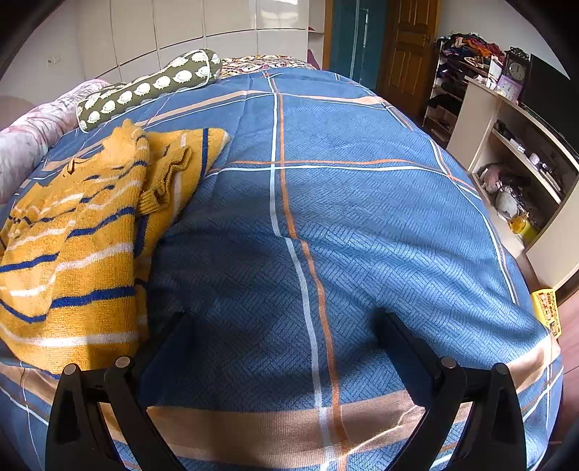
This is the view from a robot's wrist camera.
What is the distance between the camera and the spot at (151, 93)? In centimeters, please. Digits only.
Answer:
36.7
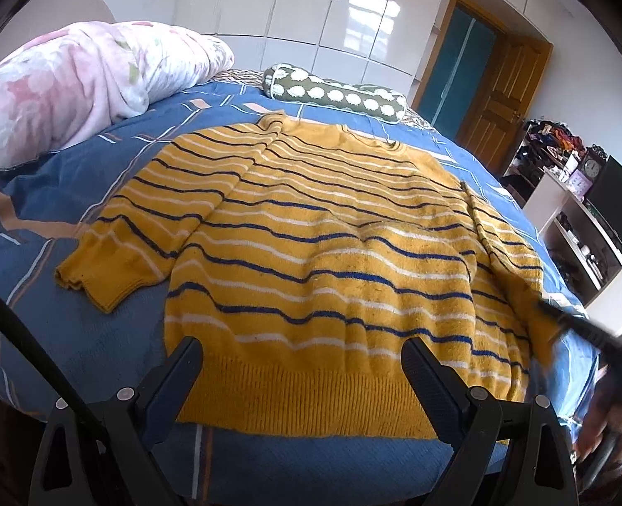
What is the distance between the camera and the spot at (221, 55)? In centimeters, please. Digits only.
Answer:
71.3
